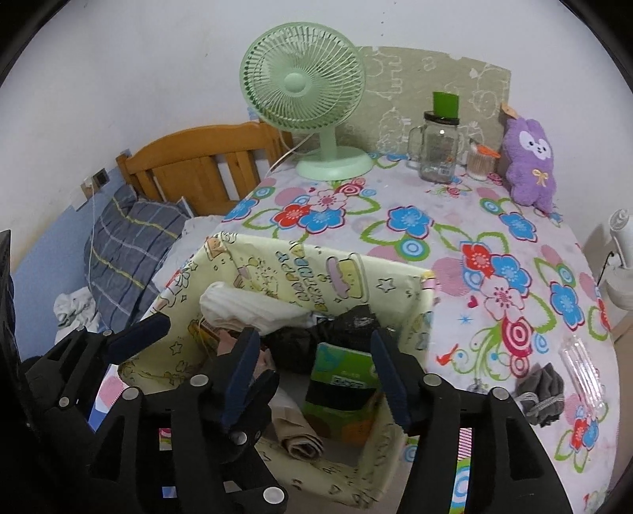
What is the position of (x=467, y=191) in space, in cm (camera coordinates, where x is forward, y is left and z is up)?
(39.8, -30.4, 15.9)

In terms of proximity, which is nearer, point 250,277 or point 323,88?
point 250,277

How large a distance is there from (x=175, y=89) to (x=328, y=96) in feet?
2.075

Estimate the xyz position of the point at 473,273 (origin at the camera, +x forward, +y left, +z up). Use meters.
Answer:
(0.265, -0.204, -0.002)

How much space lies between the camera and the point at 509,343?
0.194 m

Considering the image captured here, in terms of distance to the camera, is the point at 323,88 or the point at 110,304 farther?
the point at 110,304

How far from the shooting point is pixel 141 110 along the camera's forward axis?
0.625 metres

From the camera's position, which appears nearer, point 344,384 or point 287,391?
point 344,384

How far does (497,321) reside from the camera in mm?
215

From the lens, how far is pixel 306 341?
0.652ft

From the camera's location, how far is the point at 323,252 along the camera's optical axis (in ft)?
0.597

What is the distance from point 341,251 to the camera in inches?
7.03

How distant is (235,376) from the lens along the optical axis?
7.8cm

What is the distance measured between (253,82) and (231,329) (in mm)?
399

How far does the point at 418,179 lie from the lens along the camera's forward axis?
0.442m

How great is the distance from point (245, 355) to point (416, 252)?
0.275 meters

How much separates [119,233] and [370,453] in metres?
1.074

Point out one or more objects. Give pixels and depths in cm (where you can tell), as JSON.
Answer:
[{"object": "gray cloth", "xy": [544, 390]}, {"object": "fabric bin", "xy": [277, 261], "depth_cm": 20.5}]
